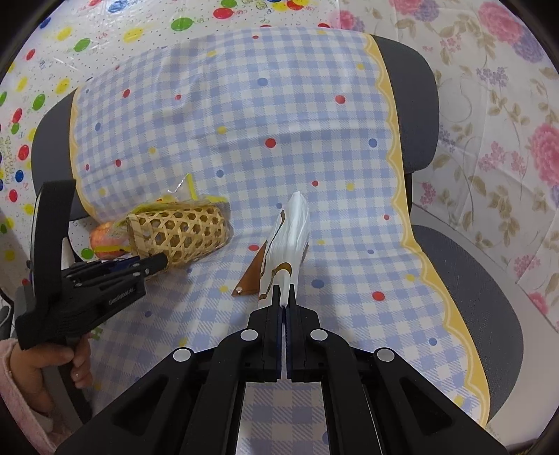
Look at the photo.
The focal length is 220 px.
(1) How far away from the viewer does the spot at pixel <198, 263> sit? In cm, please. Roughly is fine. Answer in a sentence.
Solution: The estimated depth of the spot at pixel <198, 263> from the camera is 28 cm.
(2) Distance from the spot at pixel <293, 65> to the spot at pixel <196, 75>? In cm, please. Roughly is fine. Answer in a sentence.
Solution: The distance separating the spot at pixel <196, 75> and the spot at pixel <293, 65> is roughly 15 cm.
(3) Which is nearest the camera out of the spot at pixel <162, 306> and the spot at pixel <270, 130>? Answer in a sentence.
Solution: For the spot at pixel <162, 306> versus the spot at pixel <270, 130>, closer to the camera is the spot at pixel <162, 306>.
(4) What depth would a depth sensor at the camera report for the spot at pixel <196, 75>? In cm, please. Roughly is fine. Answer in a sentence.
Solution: The spot at pixel <196, 75> lies at roughly 23 cm from the camera.
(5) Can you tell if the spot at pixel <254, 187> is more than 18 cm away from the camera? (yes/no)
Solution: Yes
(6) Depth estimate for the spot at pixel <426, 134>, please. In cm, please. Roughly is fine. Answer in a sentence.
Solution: The spot at pixel <426, 134> is at a depth of 28 cm.
